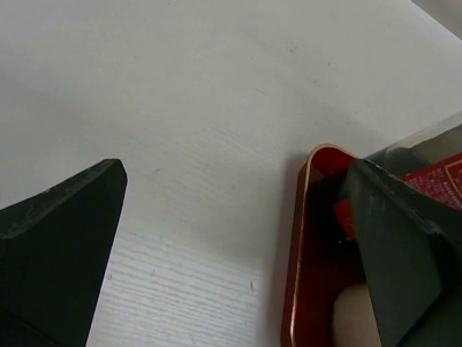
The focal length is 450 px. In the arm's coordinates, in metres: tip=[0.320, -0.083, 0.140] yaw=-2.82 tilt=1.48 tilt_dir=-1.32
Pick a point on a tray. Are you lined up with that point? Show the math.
Tray: at (309, 298)
Where the gripper would land if it went straight down: (102, 258)
Error right in the picture ≈ 0.137 m
Error up in the picture ≈ -0.006 m
Picture right, in the arm's axes = (cos(yaw), sin(yaw)) = (cos(-2.82), sin(-2.82)) = (-0.949, -0.316)
Picture up, in the arm's axes = (-sin(yaw), cos(yaw)) = (0.316, -0.949)
Move = error right × picture right + error up × picture up = 0.137 × (-0.949, -0.316) + (-0.006) × (0.316, -0.949) = (-0.132, -0.038) m
New position = tip + move = (0.320, -0.083) + (-0.132, -0.038) = (0.188, -0.121) m
Distance to move = √((-0.132)² + (-0.038)²) = 0.137 m
Lined up (within 0.02 m)? 0.137 ≥ 0.02, so no
